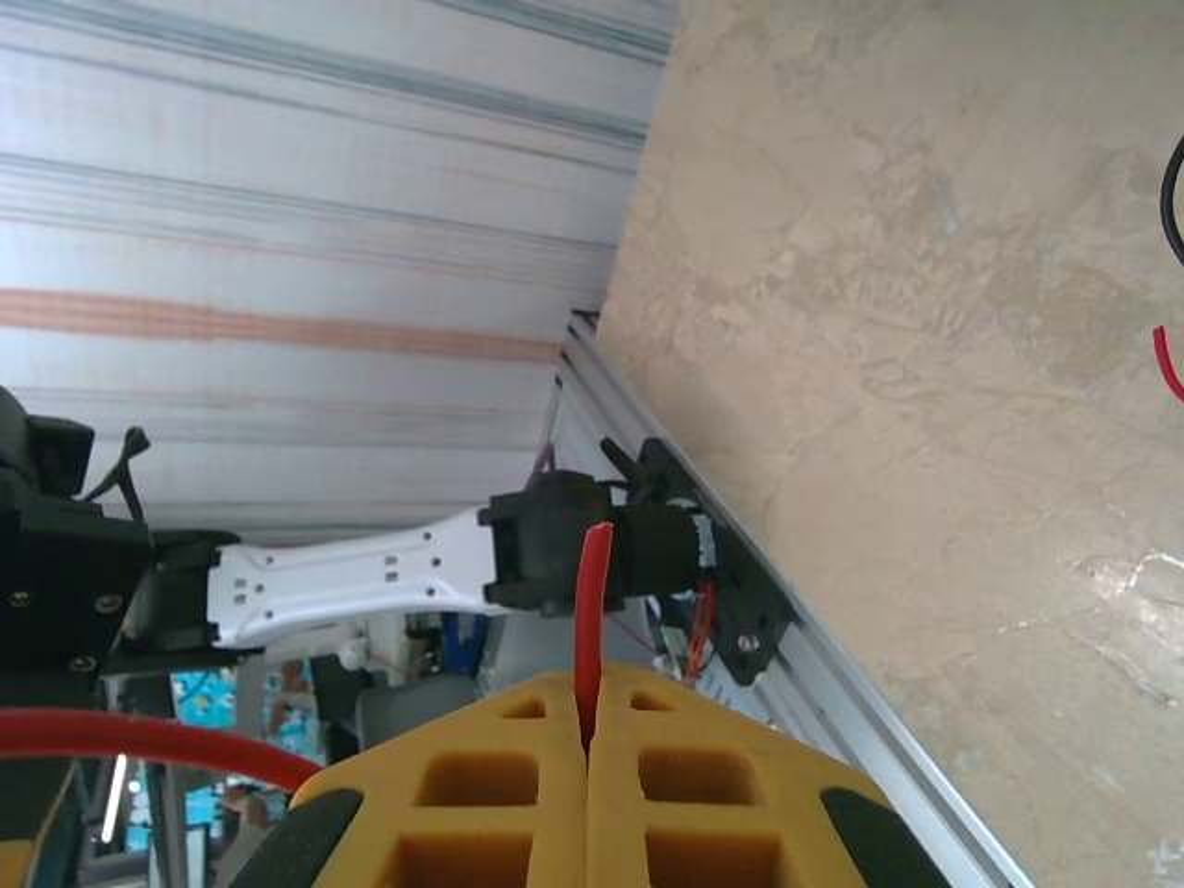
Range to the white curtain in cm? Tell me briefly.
It's about 64.2 cm away.

